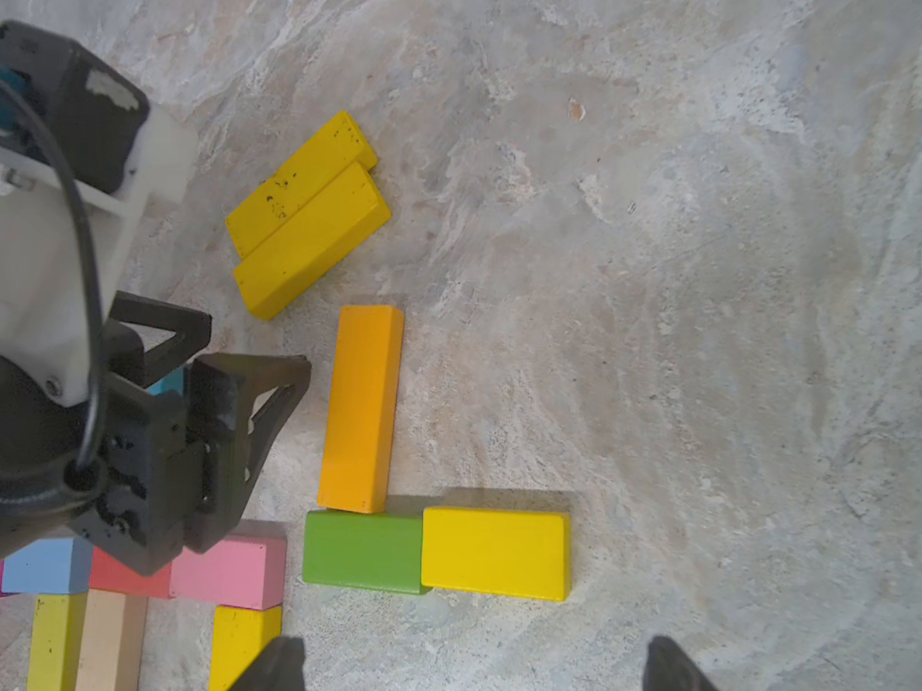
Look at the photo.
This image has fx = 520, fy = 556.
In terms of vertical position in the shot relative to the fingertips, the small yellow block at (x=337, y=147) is further up.
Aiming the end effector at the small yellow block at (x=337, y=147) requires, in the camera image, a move up.
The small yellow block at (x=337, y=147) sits 0.277 meters from the camera.
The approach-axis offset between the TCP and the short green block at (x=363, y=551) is 0.108 meters.
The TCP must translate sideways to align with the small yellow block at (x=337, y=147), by 0.071 meters to the left.
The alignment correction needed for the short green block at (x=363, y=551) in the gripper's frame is 0.047 meters to the left and 0.086 meters down.
